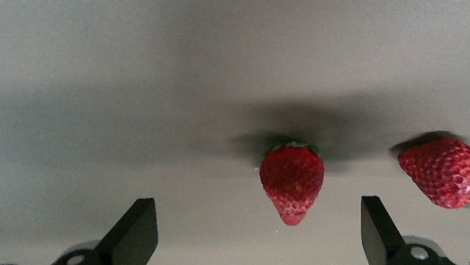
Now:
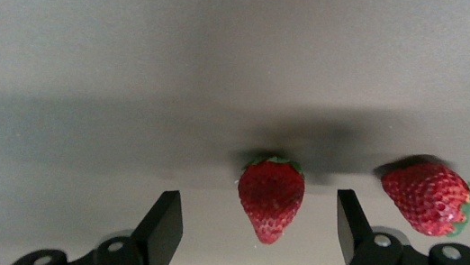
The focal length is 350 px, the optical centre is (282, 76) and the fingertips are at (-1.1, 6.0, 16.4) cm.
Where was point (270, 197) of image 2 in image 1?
[292, 180]
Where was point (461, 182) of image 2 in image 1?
out of view
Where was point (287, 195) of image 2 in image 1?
[308, 177]
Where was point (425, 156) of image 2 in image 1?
[440, 132]
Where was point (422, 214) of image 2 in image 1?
[440, 187]
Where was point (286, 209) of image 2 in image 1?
[308, 191]
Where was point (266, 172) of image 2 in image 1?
[286, 157]
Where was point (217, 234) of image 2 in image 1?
[239, 219]
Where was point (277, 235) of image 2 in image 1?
[301, 216]
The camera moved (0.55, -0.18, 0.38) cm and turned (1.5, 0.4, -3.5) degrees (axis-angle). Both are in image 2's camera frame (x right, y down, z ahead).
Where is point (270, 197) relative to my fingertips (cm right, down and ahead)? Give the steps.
Match in image 1: (292, 180)
Lens distortion: small
Without the rotation = (292, 180) rotated by (-1.5, -0.4, 3.5) degrees = (283, 190)
Disparity in x = 283 - 270 = 13 px
Pixels from centre = 283 - 282 = 1 px
Depth = (focal length * move right - pixels from centre * move ahead) / disparity = (350 * 0.55 - 1 * 0.38) / 13 = (192.5 - 0.38) / 13 = 192.12 / 13 = 14.8 cm
Right of the camera = (x - centre x) * depth / focal length = (270 - 282) * 14.8 / 350 = -0.5 cm
Down from the camera = (y - centre y) * depth / focal length = (197 - 76) * 14.8 / 350 = 5.1 cm
From the fingertips = (right, down, depth) - fingertips = (-0.5, 5.1, 14.8) - (-1.1, 6.0, 16.4) = (0.6, -0.9, -1.6) cm
Would closing now pinch that exact spot? yes
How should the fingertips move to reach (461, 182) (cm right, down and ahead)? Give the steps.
Match in image 1: out of view, so can't triangulate
Depth: about 15.2 cm
Right of the camera: about 7.9 cm
Down from the camera: about 4.7 cm
From the fingertips = (right, down, depth) - fingertips = (7.9, 4.7, 15.2) - (-1.1, 6.0, 16.4) = (9.0, -1.3, -1.2) cm
Would closing now pinch that exact spot? no
